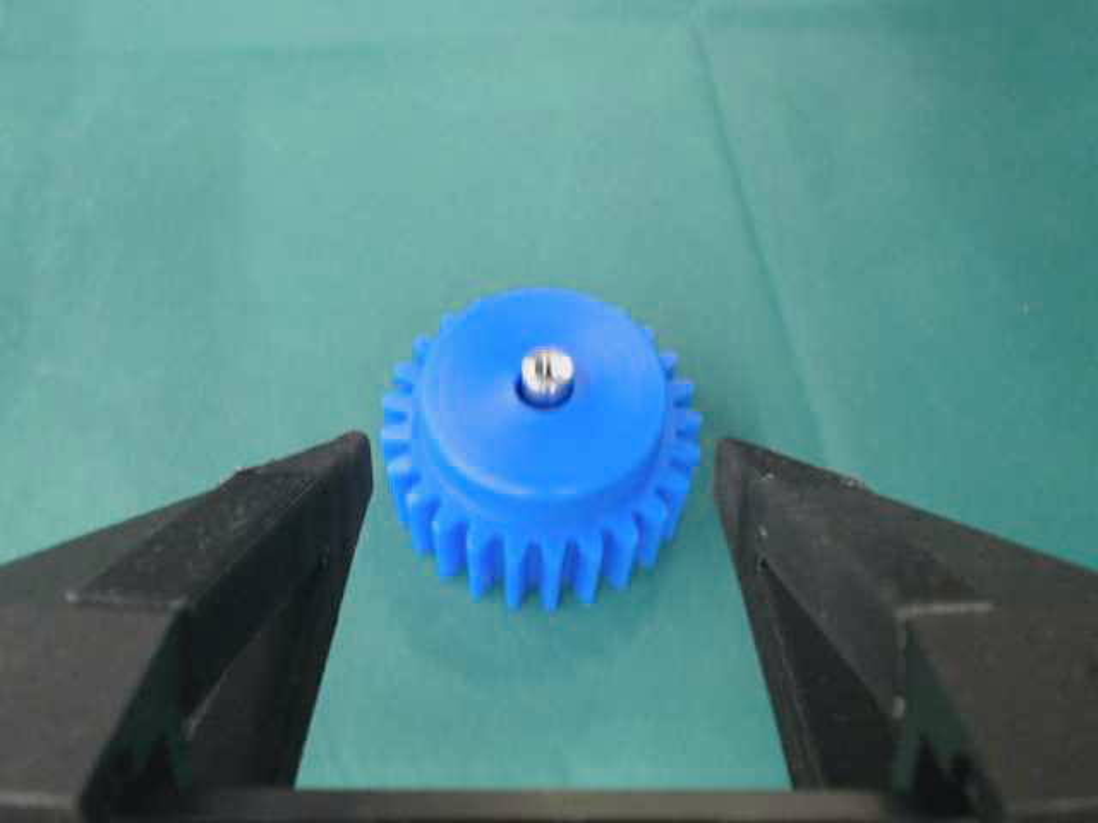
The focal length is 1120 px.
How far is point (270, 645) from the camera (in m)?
0.126
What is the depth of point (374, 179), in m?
0.349
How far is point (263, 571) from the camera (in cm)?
11.8
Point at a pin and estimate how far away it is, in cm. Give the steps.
Location: (548, 372)
Edges: (546, 348), (546, 407)
Size in the image = 407 - 348 = 59 px
Physical size ~ 1.4 cm
Distance from the camera = focal length * physical size / size in the image = 1120 * 1.4 / 59 = 26.6 cm
